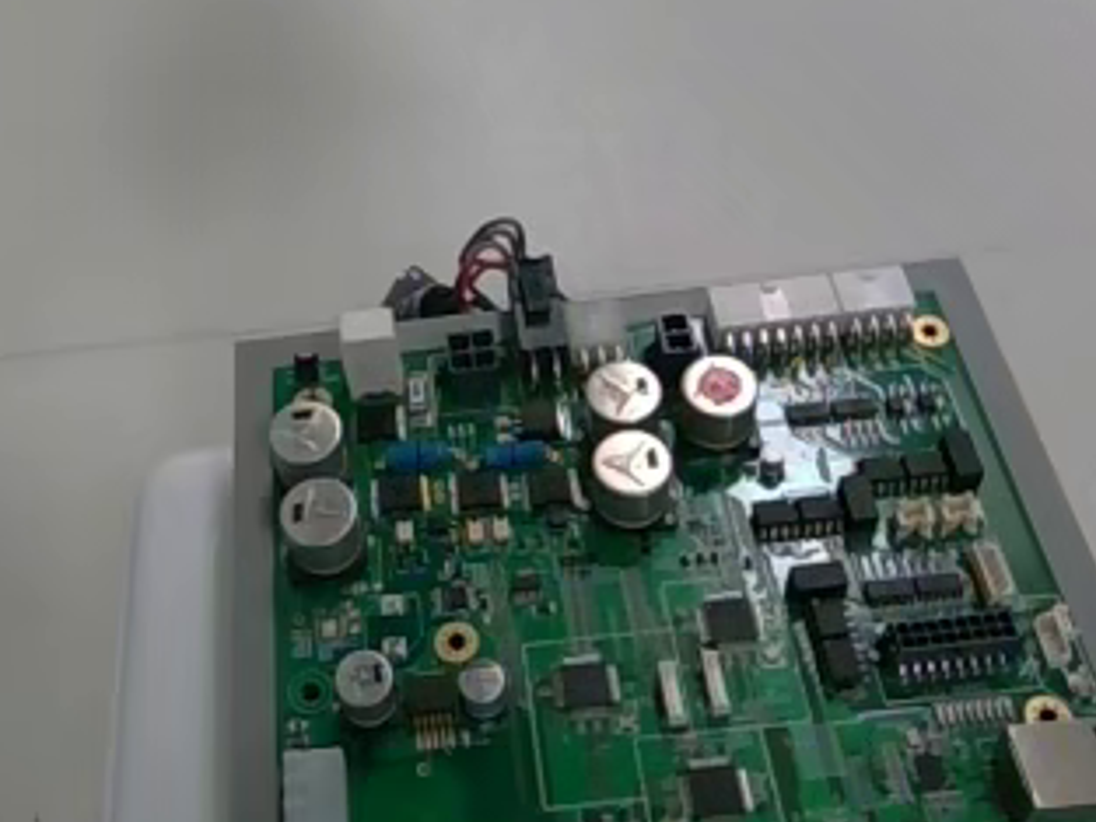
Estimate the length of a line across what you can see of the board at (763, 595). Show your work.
Physical size ≈ 17.3 cm
Edges: (274, 639), (1051, 570)
Size in the image = √((1051 − 274)² + (639 − 570)²) = 780 px
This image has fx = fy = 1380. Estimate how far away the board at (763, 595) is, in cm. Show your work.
Distance from the camera = focal length × physical size / size in the image = 1380 × 17.3 / 780 = 30.6 cm
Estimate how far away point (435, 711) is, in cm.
29.5
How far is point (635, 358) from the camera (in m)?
0.35
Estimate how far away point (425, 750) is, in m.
0.29
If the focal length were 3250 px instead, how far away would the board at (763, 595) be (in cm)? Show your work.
Distance from the camera = focal length × physical size / size in the image = 3250 × 17.3 / 780 = 72.1 cm
